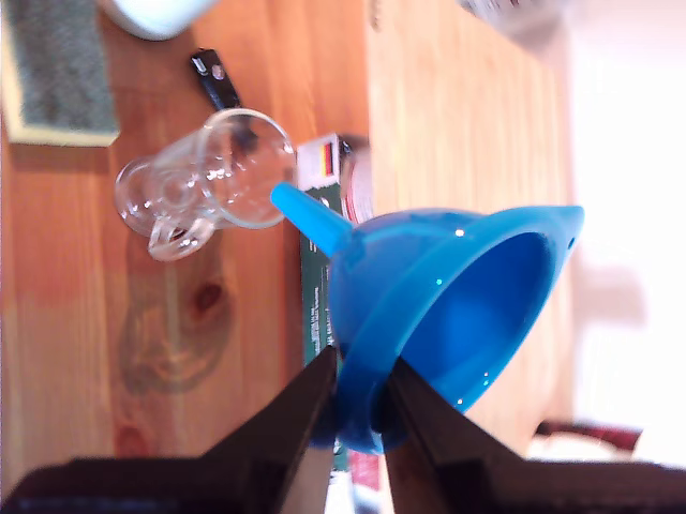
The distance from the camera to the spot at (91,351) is 0.302 metres.
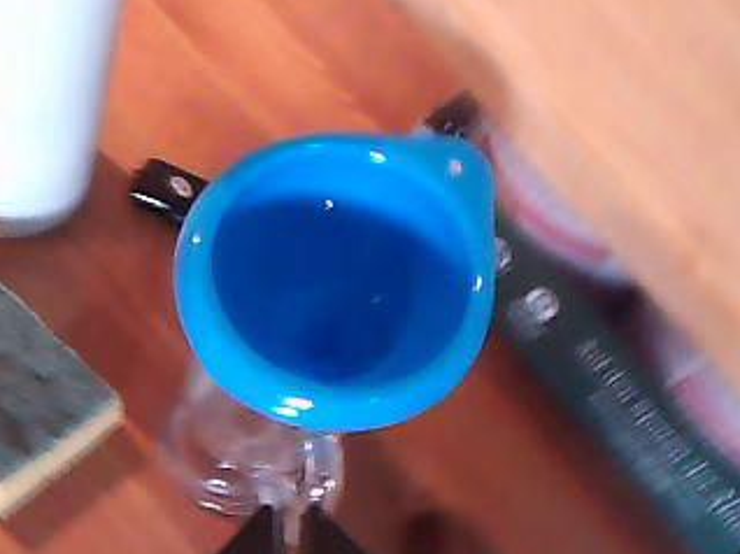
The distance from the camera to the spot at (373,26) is 0.511 metres.
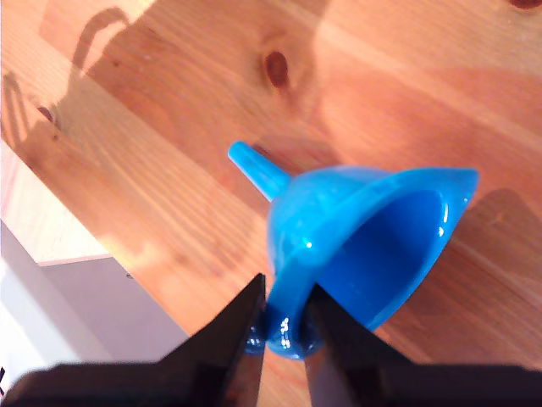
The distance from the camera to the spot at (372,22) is 0.166 metres.
